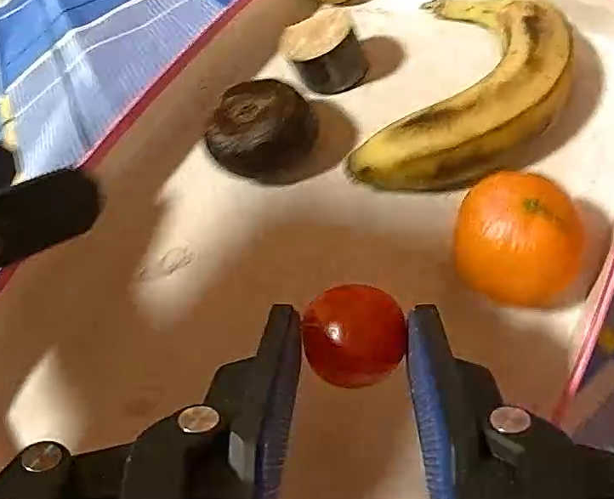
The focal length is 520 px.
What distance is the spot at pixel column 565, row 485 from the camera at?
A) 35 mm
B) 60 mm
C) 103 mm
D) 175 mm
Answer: B
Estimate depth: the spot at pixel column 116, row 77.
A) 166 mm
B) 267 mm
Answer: B
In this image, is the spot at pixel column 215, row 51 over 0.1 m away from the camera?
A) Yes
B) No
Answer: A
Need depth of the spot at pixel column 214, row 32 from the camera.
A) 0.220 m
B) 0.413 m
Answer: A
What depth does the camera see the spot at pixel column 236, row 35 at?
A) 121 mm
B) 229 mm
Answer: B
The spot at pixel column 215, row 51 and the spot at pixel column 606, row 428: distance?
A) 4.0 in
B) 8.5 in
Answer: B
